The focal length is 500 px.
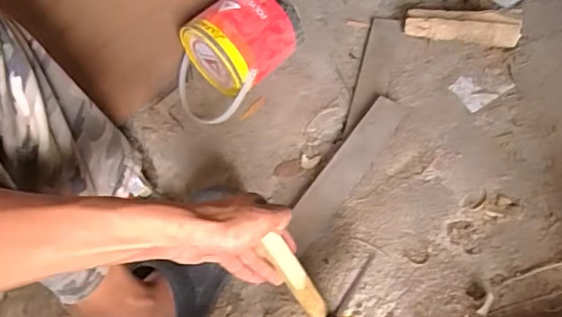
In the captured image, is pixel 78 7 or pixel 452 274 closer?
pixel 452 274

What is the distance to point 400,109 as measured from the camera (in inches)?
32.43

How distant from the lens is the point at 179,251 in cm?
44.0

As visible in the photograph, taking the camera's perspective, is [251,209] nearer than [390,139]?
Yes

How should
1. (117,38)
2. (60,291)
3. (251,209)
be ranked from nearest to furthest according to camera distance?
1. (251,209)
2. (60,291)
3. (117,38)

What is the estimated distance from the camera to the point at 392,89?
0.85 meters

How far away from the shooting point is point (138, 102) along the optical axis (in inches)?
35.16

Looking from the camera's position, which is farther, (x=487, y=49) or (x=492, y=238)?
(x=487, y=49)

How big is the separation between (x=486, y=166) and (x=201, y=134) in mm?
458

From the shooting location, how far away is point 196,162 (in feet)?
2.73

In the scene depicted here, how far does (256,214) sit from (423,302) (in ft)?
1.09

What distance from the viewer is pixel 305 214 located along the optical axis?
748 millimetres

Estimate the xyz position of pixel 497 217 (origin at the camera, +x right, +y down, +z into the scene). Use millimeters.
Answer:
(307, 83, 711)

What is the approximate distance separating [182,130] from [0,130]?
1.409ft

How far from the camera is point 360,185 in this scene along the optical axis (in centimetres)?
76.5

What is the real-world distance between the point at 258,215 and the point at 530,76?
624 millimetres

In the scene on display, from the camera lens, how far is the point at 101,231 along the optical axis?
0.40m

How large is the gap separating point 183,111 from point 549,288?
619mm

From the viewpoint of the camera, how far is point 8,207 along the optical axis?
0.37m

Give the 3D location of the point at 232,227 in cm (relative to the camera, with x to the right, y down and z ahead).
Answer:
(-4.0, 5.7, 43.8)

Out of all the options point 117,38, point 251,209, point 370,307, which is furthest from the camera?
point 117,38

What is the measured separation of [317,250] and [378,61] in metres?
0.37

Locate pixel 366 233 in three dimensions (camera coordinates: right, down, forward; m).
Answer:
(0.123, 0.105, 0.725)
